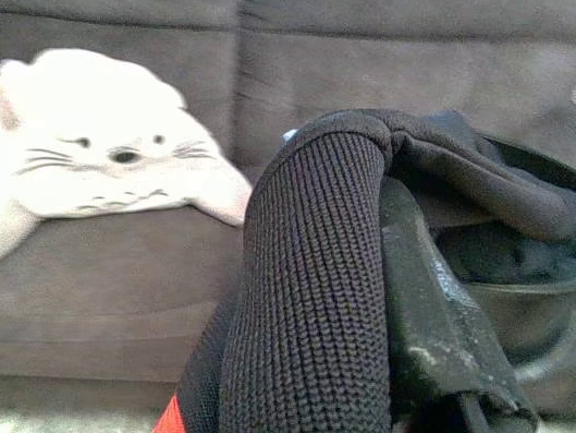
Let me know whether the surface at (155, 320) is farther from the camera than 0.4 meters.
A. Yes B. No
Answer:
A. Yes
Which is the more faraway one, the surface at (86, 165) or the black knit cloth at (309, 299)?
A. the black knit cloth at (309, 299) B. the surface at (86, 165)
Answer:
B. the surface at (86, 165)
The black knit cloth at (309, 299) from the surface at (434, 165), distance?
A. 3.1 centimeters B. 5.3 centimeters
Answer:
B. 5.3 centimeters
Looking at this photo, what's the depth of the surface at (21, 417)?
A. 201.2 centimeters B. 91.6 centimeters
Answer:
B. 91.6 centimeters
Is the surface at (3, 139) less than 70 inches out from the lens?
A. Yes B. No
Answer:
A. Yes
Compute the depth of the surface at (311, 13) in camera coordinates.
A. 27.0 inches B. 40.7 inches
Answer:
B. 40.7 inches
